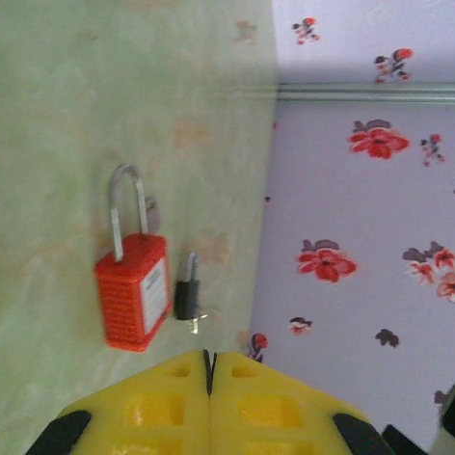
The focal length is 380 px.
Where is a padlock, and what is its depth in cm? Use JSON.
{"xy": [132, 275], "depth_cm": 16.4}
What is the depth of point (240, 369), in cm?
8.0
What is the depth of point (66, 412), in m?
0.06
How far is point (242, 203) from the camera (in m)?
0.52
